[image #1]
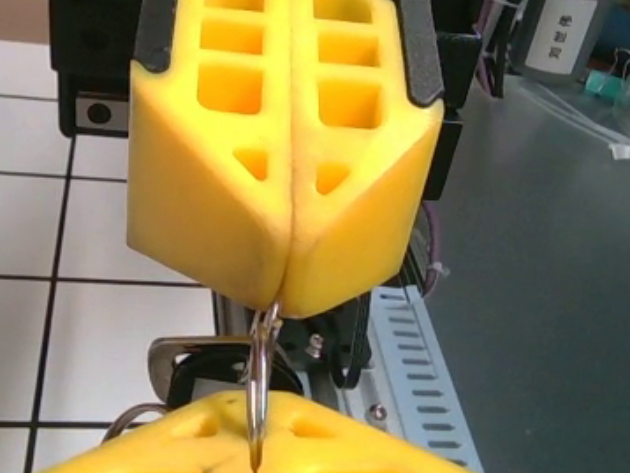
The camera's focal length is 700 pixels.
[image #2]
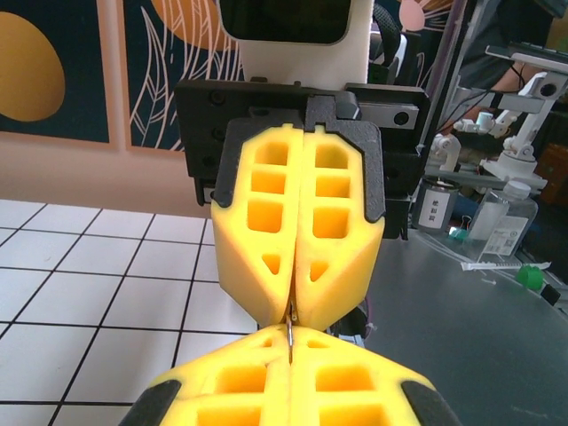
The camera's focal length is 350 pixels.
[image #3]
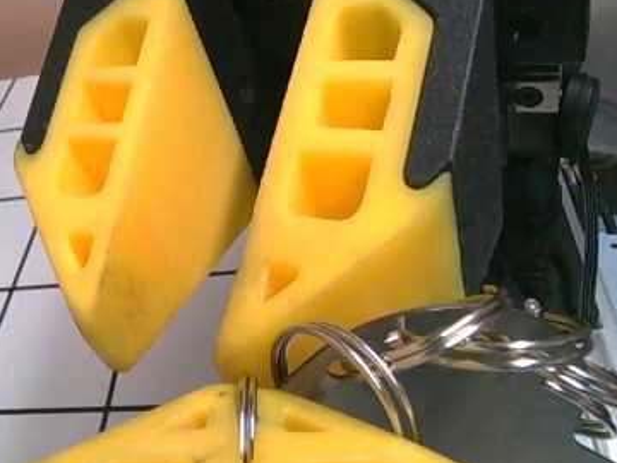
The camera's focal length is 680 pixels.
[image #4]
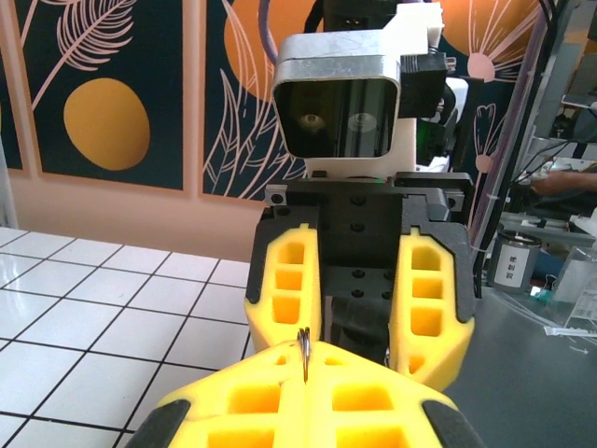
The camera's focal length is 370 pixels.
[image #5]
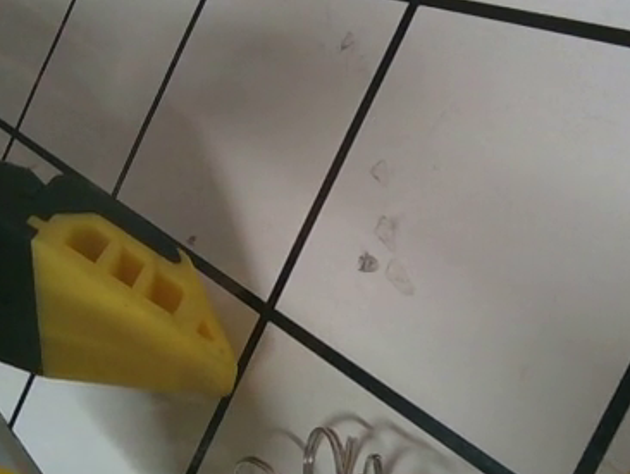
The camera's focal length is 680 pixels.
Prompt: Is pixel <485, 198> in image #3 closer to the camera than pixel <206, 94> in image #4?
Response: Yes

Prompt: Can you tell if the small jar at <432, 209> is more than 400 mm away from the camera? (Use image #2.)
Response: Yes

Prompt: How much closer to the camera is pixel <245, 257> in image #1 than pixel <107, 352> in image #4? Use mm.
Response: 383 mm

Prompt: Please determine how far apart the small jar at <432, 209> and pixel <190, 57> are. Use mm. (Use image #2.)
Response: 572 mm

